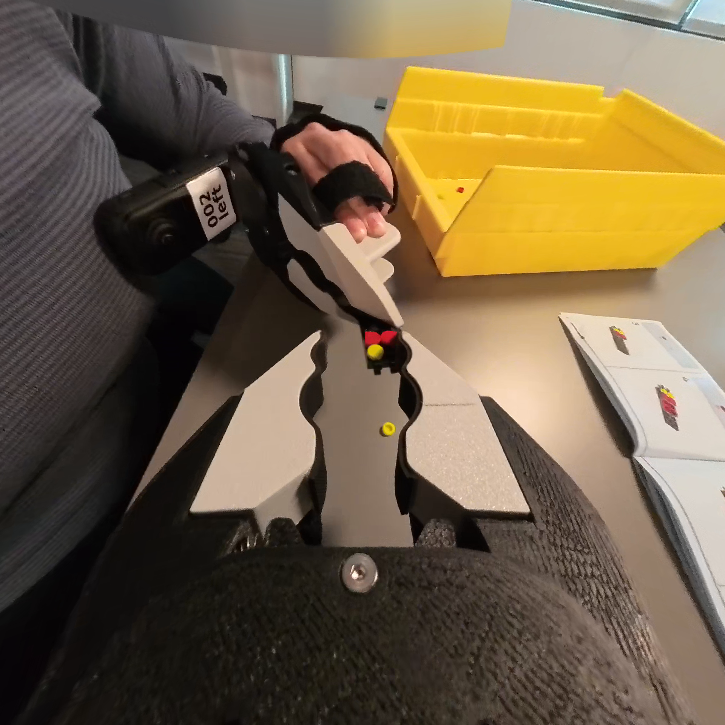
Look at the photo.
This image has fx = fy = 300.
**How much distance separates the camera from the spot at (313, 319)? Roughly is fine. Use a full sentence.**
The distance from the camera to the spot at (313, 319) is 0.24 metres.

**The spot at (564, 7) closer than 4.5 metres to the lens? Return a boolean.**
True

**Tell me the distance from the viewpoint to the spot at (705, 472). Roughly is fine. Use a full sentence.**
Along the camera's viewing axis, the spot at (705, 472) is 0.20 metres out.

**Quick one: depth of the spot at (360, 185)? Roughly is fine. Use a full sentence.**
The spot at (360, 185) lies at roughly 0.17 metres from the camera.

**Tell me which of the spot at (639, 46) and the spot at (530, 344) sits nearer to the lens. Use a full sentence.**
Of the spot at (639, 46) and the spot at (530, 344), the one in front from the camera's view is the spot at (530, 344).

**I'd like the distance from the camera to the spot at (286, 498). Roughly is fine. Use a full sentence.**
The depth of the spot at (286, 498) is 0.07 metres.

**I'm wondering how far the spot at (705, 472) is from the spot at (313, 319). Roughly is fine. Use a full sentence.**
The spot at (313, 319) and the spot at (705, 472) sit about 0.29 metres from each other.

